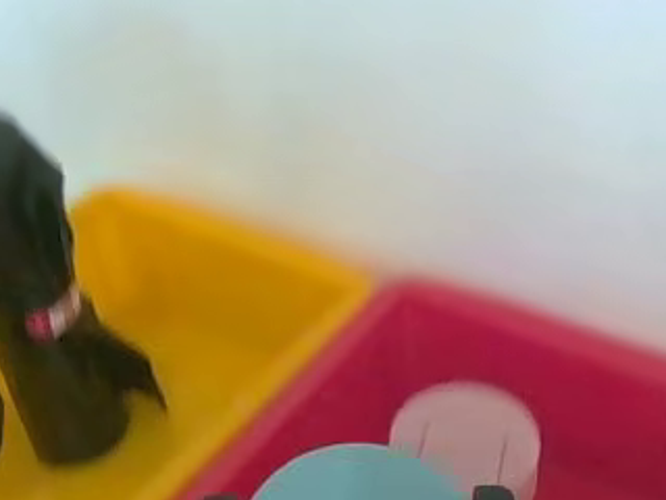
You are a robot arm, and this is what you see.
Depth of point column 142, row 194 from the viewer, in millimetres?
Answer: 444 mm.
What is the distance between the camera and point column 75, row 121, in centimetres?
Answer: 47.2 cm.
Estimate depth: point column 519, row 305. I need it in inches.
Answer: 13.7 in.
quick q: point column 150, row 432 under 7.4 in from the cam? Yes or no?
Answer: No.
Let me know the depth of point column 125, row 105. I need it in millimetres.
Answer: 435 mm.
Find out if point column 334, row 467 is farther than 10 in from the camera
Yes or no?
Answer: No.
